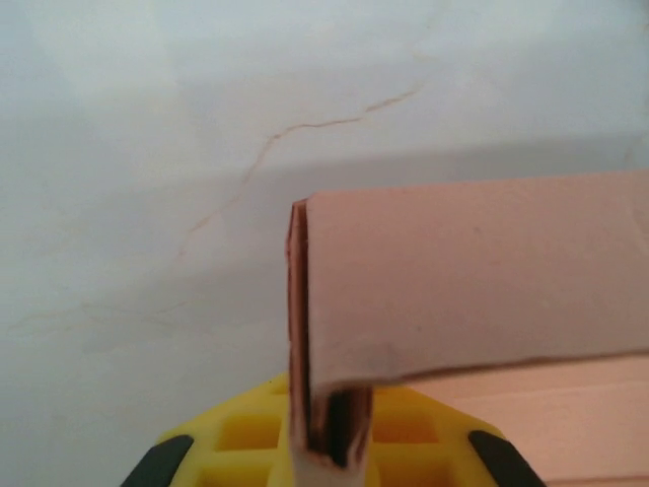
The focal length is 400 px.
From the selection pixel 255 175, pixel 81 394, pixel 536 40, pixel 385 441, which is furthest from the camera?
pixel 536 40

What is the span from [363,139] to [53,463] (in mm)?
156

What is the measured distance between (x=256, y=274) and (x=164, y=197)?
0.048 metres

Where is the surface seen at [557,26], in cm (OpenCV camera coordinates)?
(12.7, -11.8, 21.5)

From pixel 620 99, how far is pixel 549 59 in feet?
0.131

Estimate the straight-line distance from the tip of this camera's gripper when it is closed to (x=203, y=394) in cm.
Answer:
5.4

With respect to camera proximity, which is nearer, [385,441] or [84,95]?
[385,441]

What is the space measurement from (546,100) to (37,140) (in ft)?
0.747

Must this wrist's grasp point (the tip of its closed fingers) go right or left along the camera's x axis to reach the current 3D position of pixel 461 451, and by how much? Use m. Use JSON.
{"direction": "right", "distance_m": 0.018}

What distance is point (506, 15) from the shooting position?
0.216 meters

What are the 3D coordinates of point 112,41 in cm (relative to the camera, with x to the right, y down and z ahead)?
(-10.0, -9.5, 18.5)

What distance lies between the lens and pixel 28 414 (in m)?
0.120

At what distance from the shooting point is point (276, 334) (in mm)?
136

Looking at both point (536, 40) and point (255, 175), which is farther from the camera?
point (536, 40)

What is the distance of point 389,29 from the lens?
203 mm

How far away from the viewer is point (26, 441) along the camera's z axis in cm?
11.7

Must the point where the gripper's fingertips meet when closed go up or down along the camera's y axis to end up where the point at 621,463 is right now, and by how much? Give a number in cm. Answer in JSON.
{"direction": "down", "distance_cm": 3.4}

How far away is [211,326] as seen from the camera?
13.5 cm

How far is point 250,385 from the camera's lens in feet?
0.422

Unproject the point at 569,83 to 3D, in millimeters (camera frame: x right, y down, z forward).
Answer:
(123, -80, 198)

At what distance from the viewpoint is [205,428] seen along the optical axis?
0.065 m

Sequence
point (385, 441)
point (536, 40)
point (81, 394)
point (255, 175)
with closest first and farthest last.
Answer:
1. point (385, 441)
2. point (81, 394)
3. point (255, 175)
4. point (536, 40)

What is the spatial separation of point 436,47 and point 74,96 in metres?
0.171

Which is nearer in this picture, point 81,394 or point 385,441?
point 385,441

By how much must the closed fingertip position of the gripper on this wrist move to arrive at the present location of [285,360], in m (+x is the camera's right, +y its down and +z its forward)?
(-0.015, 0.004, 0.039)

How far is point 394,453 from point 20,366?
4.96 inches

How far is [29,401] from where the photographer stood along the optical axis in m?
0.121
